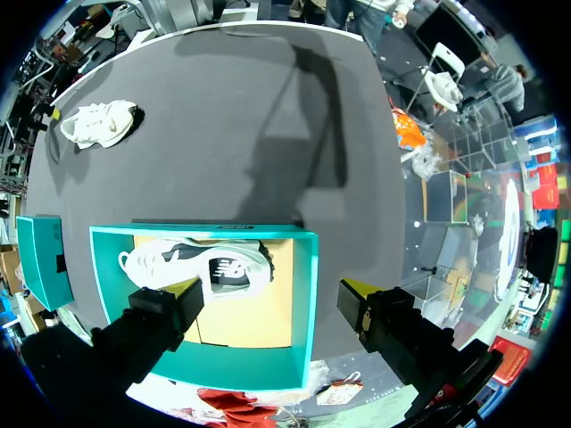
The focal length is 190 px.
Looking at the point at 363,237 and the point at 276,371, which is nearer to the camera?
the point at 276,371

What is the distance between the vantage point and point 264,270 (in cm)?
27.0

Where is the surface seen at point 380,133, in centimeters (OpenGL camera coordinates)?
(25.2, 19.8, -39.0)

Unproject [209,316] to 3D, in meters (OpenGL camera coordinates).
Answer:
(-0.151, -0.222, -0.344)

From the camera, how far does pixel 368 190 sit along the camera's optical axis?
1.262ft

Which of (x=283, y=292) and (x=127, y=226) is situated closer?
(x=127, y=226)

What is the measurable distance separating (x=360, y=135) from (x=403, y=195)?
0.184 m

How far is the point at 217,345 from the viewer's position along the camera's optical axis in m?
0.343

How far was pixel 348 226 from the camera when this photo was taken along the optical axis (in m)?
0.379

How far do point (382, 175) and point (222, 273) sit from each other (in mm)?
398

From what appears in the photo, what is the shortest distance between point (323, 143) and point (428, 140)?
1593 mm

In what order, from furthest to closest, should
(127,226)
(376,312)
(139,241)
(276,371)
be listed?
(139,241) → (276,371) → (127,226) → (376,312)

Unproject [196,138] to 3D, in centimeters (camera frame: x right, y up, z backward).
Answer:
(-17.4, 15.8, -35.0)

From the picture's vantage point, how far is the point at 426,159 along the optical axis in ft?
3.880

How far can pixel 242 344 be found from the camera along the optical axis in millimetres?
349

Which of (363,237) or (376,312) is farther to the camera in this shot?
(363,237)

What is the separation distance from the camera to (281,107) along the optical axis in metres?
0.367

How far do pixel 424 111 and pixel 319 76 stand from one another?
70.30 inches

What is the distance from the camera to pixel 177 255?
0.879ft

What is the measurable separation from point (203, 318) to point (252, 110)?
466 millimetres

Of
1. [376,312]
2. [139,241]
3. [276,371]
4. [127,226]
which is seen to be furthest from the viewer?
[139,241]

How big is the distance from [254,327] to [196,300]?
0.326 m

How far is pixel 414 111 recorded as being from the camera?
1262mm
